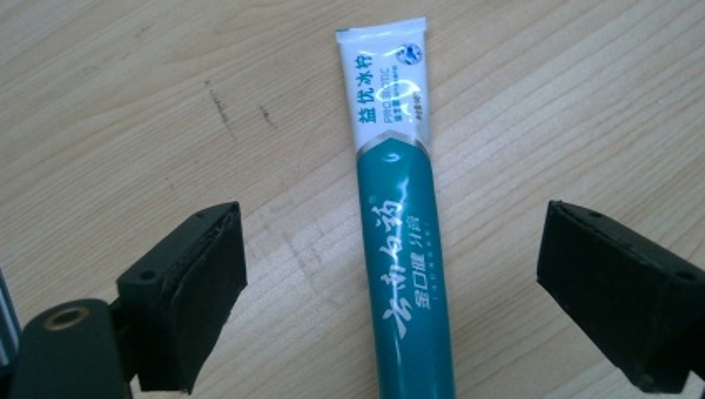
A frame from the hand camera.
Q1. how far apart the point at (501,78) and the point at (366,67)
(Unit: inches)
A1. 2.7in.

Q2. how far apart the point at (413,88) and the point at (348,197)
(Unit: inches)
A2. 2.4in.

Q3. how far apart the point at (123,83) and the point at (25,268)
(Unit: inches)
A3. 4.5in.

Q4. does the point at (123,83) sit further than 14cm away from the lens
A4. Yes.

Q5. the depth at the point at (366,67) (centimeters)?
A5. 17.4cm.

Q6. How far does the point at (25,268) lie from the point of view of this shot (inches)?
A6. 7.7in.

